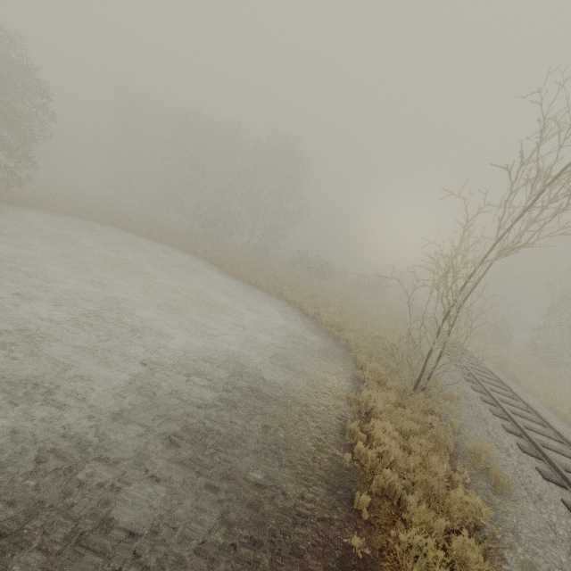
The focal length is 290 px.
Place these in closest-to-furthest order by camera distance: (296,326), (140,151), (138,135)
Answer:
(296,326)
(138,135)
(140,151)

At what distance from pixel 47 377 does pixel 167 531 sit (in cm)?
407

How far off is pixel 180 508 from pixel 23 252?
13.9m

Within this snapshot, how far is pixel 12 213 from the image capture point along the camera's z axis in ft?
62.1

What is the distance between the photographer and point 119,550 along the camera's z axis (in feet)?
11.2

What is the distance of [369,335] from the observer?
1559 cm

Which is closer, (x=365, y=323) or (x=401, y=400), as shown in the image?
(x=401, y=400)

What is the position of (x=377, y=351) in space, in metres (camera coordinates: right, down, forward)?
(4.33, 3.08, 13.40)

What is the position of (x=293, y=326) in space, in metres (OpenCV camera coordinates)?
(0.43, 2.07, 14.54)

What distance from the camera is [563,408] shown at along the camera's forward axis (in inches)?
502

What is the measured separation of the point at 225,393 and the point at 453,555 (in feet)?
16.7

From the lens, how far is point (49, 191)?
34.7 m

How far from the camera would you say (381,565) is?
4152 mm

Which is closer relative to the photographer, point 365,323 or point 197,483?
point 197,483

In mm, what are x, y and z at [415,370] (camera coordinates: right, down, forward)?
(5780, 3793, 12711)

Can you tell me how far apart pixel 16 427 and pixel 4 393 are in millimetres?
1008

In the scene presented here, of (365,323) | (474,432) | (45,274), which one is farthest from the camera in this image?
(365,323)

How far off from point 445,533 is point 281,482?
302cm

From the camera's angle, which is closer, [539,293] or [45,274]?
[45,274]

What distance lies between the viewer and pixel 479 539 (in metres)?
4.91

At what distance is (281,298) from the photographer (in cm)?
1939

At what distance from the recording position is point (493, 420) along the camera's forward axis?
29.1 ft
